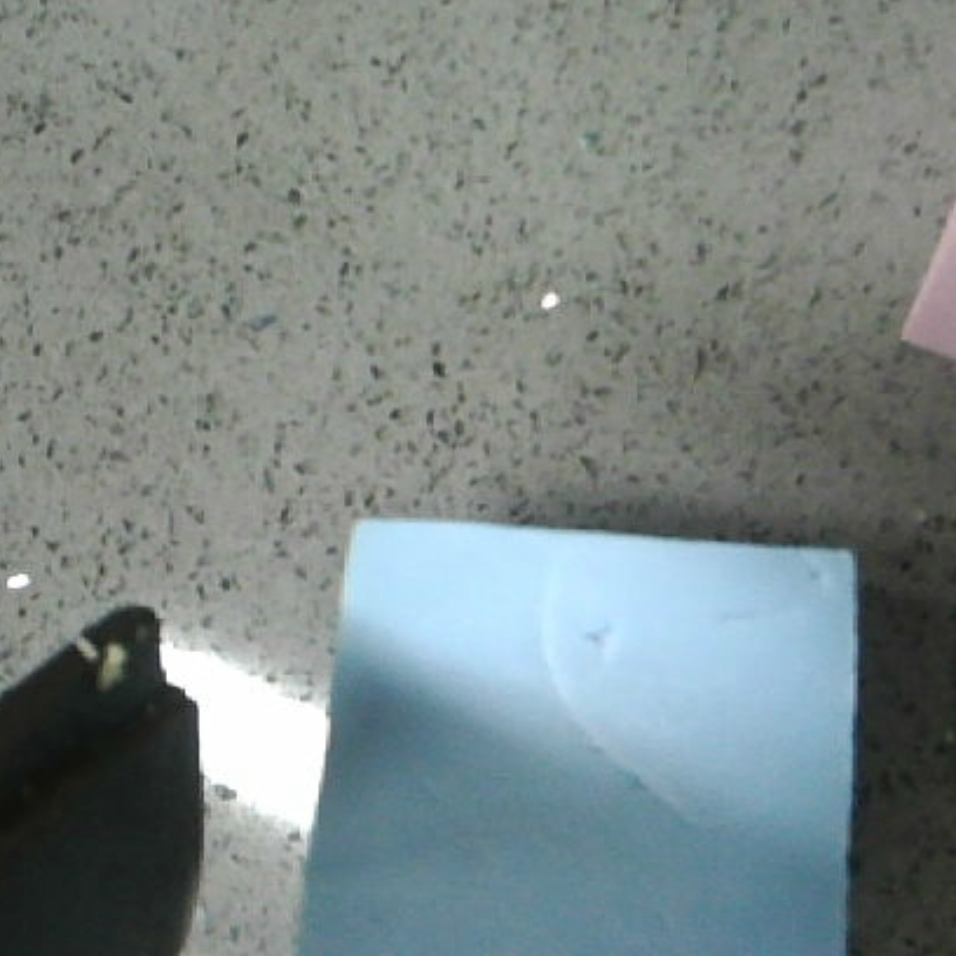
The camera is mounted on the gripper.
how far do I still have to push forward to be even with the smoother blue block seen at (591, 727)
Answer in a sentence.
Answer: Depth-wise, along the approach, the smoother blue block seen at (591, 727) lies in front of the fingers by 0.4 in.
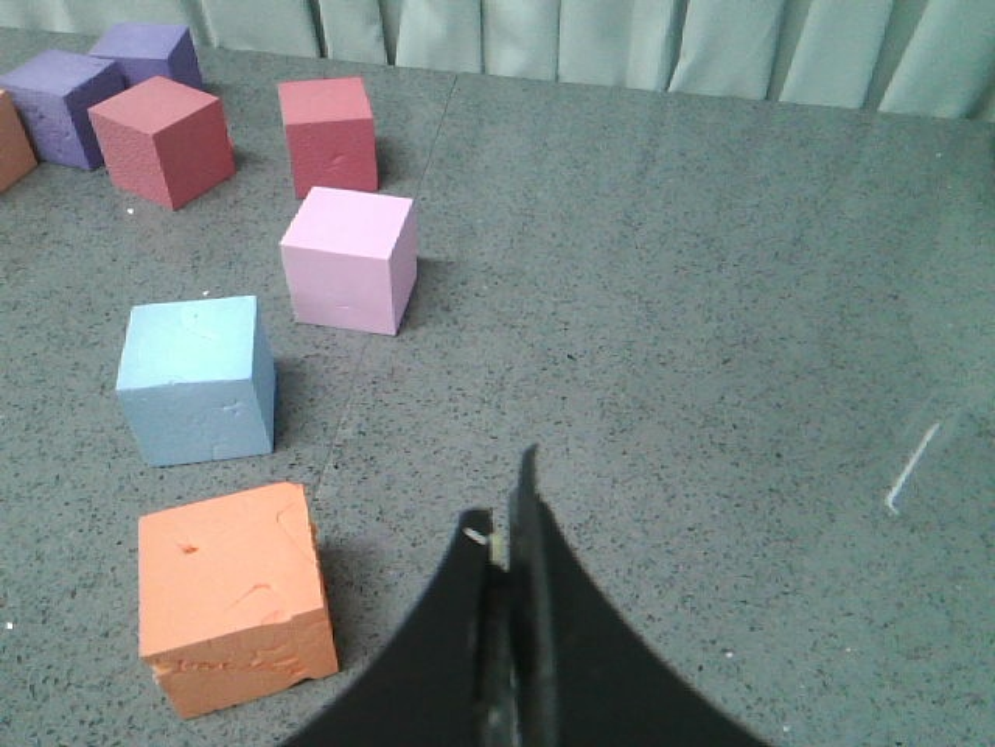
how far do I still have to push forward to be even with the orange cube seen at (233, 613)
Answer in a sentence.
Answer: Depth-wise, along the approach, the orange cube seen at (233, 613) lies in front of the fingers by 5.0 in.
